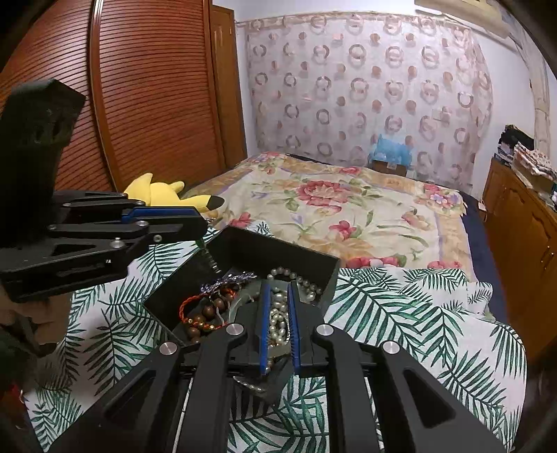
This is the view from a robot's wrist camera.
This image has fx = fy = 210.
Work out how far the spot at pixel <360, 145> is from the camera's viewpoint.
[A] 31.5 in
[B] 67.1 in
[B]
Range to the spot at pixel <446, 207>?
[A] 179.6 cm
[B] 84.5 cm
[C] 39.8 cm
[B]
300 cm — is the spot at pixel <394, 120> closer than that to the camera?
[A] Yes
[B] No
[A]
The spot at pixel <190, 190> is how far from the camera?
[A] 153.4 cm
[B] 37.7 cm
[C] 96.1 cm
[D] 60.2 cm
[C]
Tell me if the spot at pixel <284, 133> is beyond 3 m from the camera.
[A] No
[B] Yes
[A]
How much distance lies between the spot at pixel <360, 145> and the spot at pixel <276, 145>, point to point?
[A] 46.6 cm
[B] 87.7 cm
[B]
